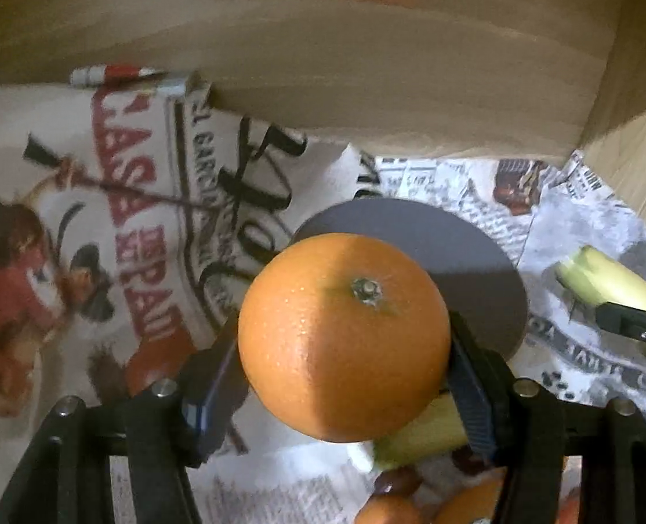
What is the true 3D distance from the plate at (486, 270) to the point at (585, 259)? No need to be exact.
11 cm.
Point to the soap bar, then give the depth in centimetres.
This photo doesn't show any soap bar.
